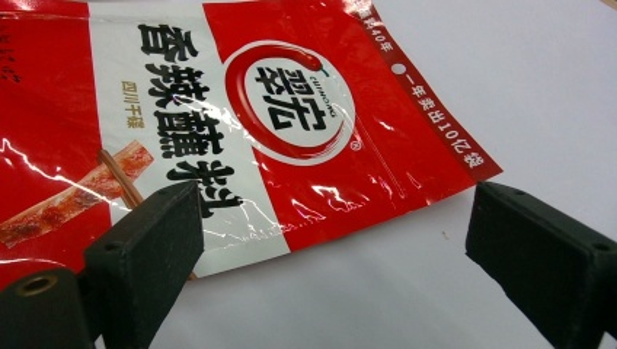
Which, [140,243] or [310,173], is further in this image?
[310,173]

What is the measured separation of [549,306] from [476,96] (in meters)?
0.16

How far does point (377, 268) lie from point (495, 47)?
0.642 feet

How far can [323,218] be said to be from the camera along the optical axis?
132mm

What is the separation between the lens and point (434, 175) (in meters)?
0.14

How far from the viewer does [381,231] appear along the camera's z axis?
0.14 m

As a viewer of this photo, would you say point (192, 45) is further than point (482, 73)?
No

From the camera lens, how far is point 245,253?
0.12 metres

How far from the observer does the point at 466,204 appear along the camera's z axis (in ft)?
0.52

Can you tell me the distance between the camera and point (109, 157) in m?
0.11

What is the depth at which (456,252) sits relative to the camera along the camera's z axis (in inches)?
5.63

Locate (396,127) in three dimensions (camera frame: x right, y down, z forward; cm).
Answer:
(4.5, -2.4, 15.9)

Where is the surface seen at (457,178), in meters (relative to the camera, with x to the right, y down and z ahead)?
(0.068, 0.002, 0.143)

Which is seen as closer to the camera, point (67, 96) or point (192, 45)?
point (67, 96)

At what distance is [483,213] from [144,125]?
0.13m

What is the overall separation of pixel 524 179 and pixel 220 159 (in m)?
0.16

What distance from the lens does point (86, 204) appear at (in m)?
0.10

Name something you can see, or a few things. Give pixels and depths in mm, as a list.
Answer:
- large red pouch (240, 124): 146 mm
